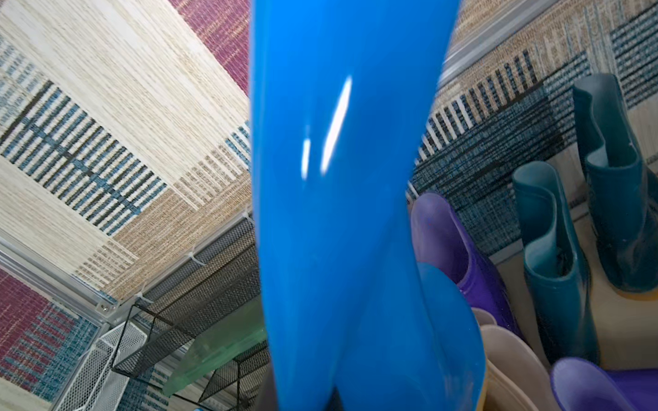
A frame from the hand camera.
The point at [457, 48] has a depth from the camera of 0.450 m.
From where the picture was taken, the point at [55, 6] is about 0.345 m away.
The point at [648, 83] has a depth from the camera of 0.552 m.
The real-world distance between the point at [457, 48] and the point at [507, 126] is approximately 0.184 m.
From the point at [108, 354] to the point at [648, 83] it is 1.024 m.
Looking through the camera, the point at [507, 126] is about 0.558 m away.
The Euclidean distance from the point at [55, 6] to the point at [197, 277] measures 0.426 m.
